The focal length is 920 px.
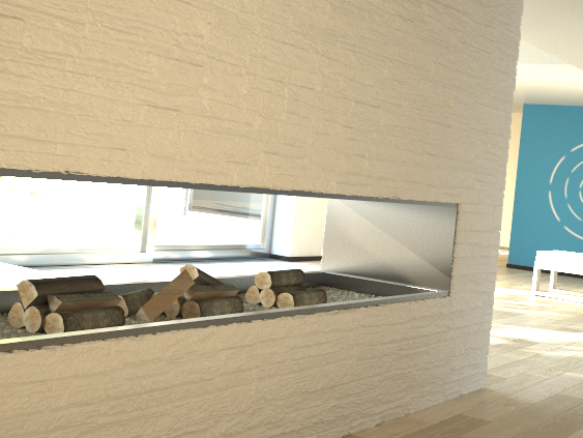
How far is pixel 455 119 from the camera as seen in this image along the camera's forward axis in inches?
153

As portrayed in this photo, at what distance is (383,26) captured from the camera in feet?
10.8

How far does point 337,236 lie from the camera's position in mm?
4365

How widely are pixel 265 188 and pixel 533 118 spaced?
32.1ft

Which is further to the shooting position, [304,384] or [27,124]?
[304,384]

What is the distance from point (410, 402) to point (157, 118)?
1915mm

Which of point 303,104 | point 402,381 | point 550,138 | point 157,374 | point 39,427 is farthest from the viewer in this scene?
point 550,138

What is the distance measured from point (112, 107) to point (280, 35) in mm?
718

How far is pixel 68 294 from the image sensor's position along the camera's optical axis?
106 inches

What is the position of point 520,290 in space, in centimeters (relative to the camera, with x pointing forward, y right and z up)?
(932, 234, -73)

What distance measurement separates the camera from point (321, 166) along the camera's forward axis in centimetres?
307

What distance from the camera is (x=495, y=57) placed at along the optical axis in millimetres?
4159

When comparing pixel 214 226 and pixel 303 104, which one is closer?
pixel 303 104

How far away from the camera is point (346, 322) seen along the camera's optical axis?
3.31 metres

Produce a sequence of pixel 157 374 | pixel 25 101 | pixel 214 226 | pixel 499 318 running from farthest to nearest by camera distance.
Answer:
pixel 214 226 → pixel 499 318 → pixel 157 374 → pixel 25 101

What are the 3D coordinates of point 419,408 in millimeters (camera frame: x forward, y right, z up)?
(3886, 542, -796)

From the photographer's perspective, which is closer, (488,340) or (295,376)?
(295,376)

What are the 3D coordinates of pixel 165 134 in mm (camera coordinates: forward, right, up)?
(2434, -333, 225)

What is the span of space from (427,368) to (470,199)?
78cm

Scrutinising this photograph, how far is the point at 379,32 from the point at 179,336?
137 centimetres

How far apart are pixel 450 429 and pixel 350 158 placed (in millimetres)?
1197

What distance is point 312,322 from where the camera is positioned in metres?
3.13

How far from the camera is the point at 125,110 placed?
231 cm
